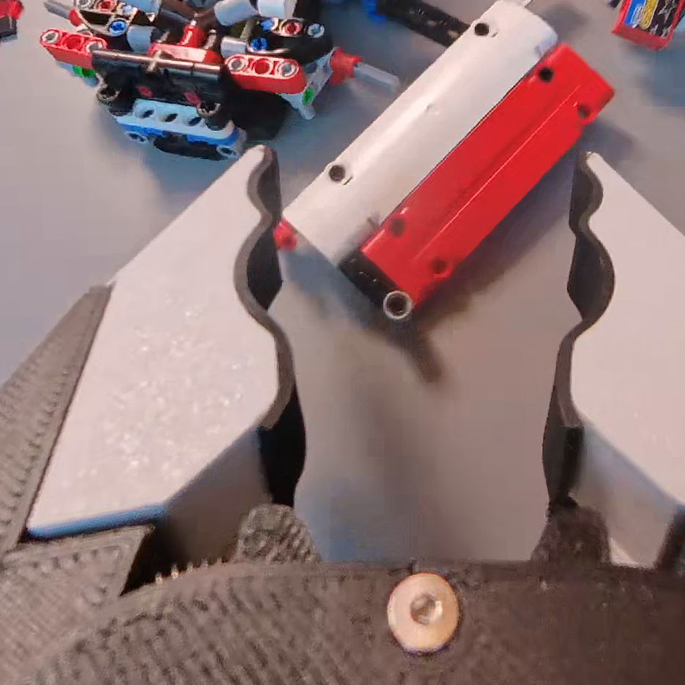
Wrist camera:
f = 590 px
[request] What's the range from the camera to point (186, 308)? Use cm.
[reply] I'd say 9.2 centimeters.
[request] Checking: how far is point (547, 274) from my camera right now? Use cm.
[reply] Looks like 16.5 centimeters.
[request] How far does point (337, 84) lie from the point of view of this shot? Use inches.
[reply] It's 7.6 inches away.
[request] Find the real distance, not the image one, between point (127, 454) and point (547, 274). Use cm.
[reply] Approximately 12.6 centimeters.
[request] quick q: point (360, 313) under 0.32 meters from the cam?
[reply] yes
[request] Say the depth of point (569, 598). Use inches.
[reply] Somewhere near 2.2 inches.
